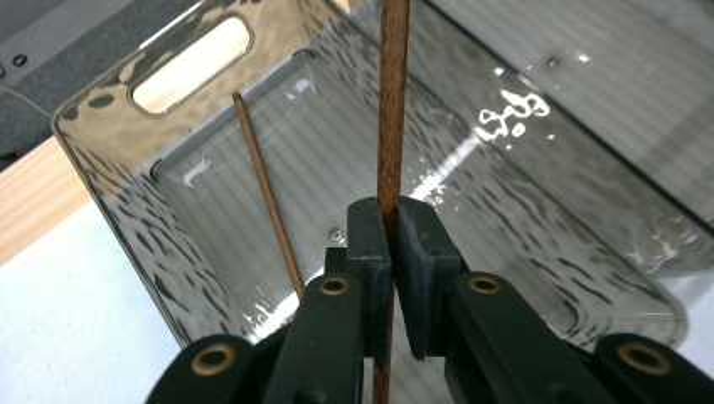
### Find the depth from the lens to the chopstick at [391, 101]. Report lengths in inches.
3.3 inches

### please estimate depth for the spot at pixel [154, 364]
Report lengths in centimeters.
22.0 centimeters

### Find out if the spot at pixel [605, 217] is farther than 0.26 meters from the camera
no

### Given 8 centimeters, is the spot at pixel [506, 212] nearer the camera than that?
no

